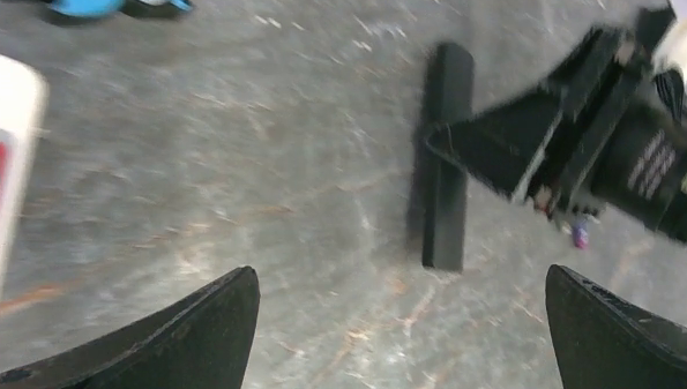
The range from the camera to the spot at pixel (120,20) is 23 centimeters.
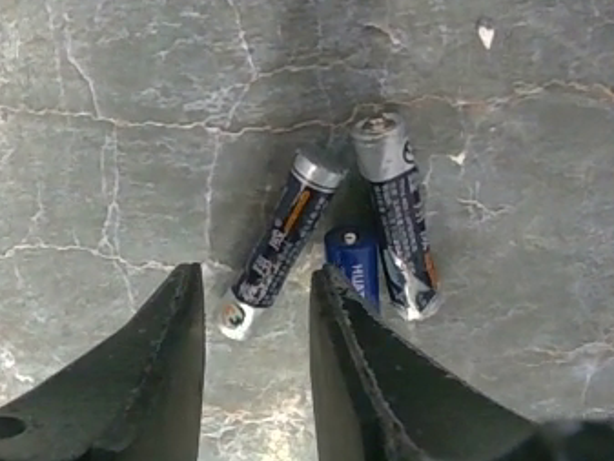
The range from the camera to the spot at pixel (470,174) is 16 centimeters.
